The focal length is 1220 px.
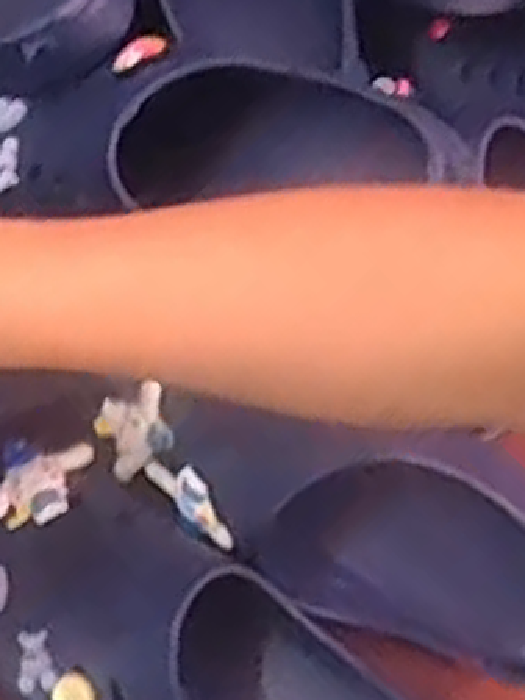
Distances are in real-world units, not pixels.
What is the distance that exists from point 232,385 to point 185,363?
17 millimetres

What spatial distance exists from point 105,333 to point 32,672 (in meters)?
0.213

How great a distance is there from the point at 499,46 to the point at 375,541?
32.1 centimetres

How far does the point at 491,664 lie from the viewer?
0.585 meters

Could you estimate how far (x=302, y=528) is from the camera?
59.6 centimetres

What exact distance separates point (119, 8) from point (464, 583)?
0.322 metres

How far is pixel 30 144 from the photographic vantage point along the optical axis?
23.63 inches

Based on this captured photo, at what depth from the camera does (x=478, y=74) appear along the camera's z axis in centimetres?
72.9

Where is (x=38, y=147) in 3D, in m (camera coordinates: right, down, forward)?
(-0.112, -0.101, 0.598)

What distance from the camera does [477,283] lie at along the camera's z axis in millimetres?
371

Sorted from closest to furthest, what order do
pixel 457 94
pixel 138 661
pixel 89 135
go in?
pixel 138 661 → pixel 89 135 → pixel 457 94

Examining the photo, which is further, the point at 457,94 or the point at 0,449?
the point at 457,94

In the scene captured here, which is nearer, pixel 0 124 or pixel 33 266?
pixel 33 266

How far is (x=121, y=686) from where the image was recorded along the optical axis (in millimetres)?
531

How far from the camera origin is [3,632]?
21.91 inches

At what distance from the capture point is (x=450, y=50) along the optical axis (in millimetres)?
740

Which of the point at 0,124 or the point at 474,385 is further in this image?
the point at 0,124

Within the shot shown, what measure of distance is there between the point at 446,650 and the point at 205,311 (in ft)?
0.872

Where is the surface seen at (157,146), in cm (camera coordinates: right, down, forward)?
(-5.1, -10.0, 59.0)

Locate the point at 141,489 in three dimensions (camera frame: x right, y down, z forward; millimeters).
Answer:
(-57, 65, 578)

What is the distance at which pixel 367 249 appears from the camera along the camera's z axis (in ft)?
1.258

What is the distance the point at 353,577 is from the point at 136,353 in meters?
0.235

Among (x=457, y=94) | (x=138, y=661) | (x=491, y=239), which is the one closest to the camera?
(x=491, y=239)
